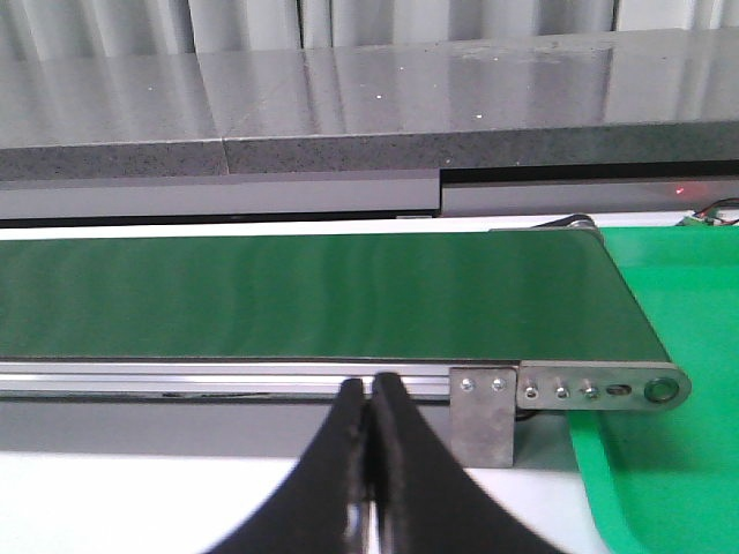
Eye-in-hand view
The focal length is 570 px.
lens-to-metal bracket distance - 29.9 cm
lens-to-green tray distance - 30.9 cm
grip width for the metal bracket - 3.4 cm
